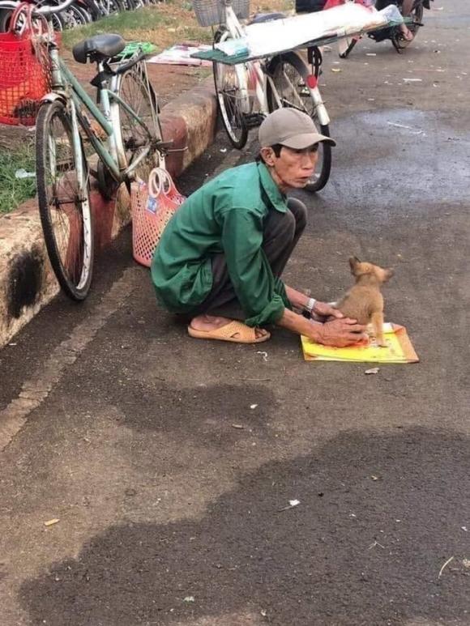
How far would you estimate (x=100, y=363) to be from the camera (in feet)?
11.8

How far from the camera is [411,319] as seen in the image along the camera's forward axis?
4031 mm

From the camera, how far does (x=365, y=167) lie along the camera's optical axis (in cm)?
645

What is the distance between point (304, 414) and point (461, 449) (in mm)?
638

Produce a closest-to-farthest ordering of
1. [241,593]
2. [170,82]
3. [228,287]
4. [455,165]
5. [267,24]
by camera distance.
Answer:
[241,593] < [228,287] < [267,24] < [455,165] < [170,82]

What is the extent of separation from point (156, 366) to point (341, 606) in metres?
1.57

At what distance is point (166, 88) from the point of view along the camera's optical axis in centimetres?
760

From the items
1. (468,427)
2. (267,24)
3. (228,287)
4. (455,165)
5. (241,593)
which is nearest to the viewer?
(241,593)

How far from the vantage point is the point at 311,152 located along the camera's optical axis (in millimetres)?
3459

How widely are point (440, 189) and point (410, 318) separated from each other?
225 centimetres

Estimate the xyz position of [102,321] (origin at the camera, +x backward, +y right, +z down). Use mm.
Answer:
(-3996, -678, 46)

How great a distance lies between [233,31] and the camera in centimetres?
629

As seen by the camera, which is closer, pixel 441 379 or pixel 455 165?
pixel 441 379

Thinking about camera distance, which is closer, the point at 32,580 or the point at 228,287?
the point at 32,580

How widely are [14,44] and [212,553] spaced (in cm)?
264

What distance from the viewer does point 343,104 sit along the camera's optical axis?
834 cm

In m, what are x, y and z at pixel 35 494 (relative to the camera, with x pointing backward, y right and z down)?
(-2.75, -0.70, 0.64)

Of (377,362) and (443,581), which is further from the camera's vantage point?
(377,362)

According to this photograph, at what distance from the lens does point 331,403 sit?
10.9ft

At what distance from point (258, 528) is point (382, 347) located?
1391 mm

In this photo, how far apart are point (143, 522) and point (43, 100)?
220cm

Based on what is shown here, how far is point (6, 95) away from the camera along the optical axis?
386cm

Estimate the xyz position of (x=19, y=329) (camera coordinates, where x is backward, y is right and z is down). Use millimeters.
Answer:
(-3818, -1052, 79)
